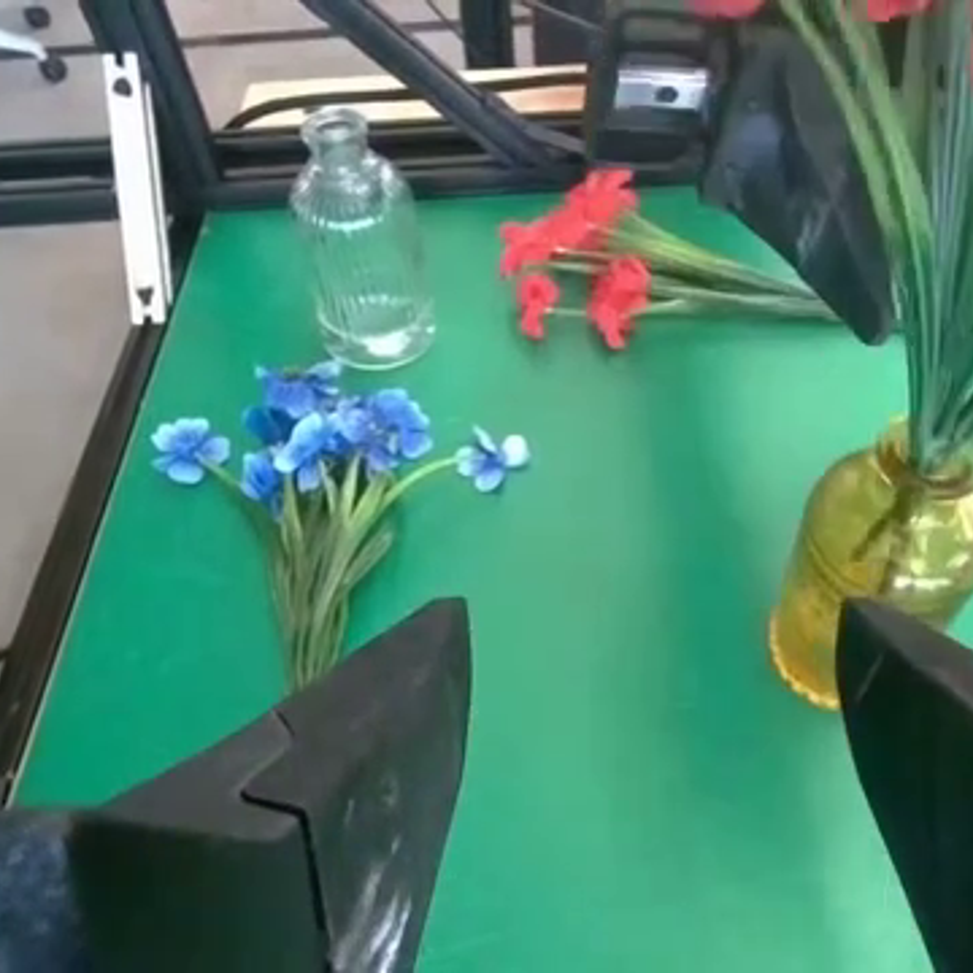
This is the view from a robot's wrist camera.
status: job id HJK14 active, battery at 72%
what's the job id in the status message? it's HJK14
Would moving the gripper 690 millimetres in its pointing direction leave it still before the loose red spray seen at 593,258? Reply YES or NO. NO
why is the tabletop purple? it's not purple, it's green.
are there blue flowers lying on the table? yes, a bunch of them.
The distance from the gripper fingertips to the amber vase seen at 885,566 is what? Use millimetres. 185
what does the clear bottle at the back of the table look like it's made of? it looks like it's made of clear ribbed glass.
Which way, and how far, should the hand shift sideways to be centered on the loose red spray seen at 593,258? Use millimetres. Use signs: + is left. 3
